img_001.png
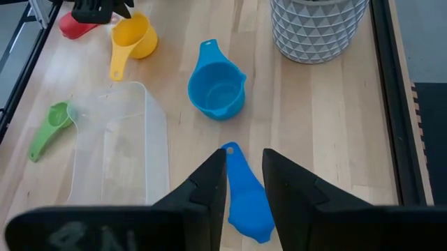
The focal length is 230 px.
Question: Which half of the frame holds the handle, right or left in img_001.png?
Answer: Left.

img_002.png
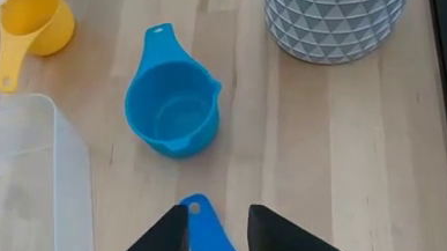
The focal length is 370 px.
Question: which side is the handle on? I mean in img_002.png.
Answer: Left.

